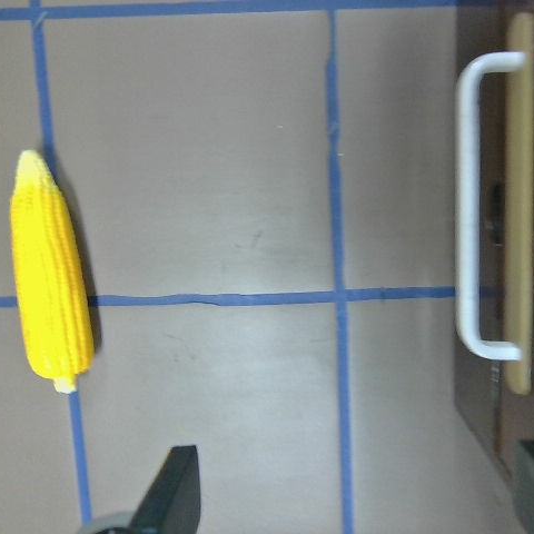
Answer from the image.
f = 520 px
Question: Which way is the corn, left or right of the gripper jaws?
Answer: For the corn, it's left.

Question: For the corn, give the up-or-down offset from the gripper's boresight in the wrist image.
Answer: Moving 1.1 centimeters up aligns it.

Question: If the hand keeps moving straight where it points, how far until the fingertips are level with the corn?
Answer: I'd say 25.1 centimeters.

